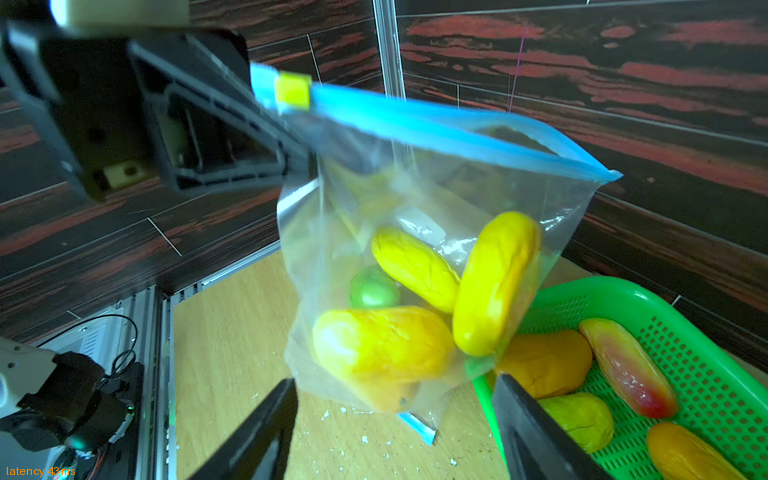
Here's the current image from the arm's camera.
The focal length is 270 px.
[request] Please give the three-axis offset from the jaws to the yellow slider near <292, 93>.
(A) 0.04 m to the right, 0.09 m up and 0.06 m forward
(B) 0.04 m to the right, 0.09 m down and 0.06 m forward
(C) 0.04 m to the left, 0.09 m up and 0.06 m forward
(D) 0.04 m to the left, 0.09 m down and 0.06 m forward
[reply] C
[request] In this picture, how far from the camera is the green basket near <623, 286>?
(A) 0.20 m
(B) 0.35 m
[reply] B
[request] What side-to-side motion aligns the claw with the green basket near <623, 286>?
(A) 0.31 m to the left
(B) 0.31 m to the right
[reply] B
